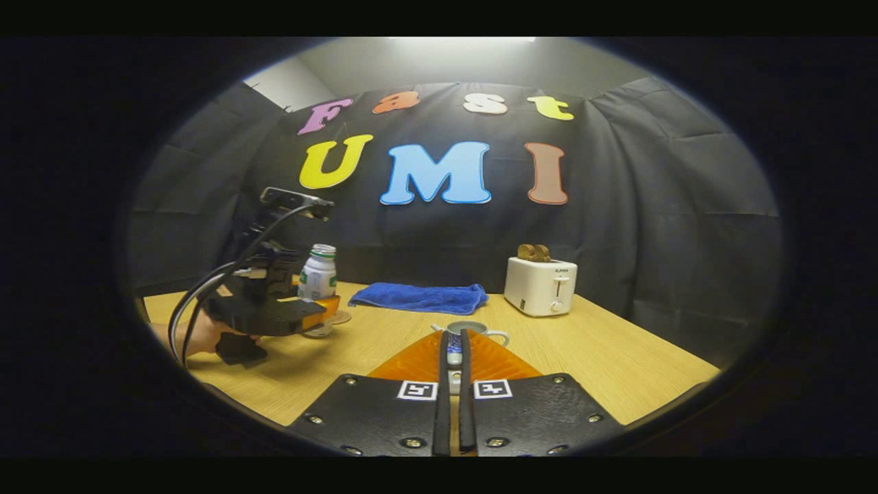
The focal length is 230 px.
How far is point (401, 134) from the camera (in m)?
0.68
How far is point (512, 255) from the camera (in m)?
0.68
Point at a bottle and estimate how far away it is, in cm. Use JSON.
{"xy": [318, 269], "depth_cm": 28.8}
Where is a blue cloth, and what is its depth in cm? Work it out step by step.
Pixel: (431, 299)
Edges: (352, 297), (487, 299)
Span in pixels = sqrt((487 - 352)^2 + (299 - 297)^2) = 135 px
Actual span ≈ 35.1 cm
Depth = focal length * actual span / span in pixels = 230 * 35.1 / 135 = 59.8 cm
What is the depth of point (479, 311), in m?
0.54
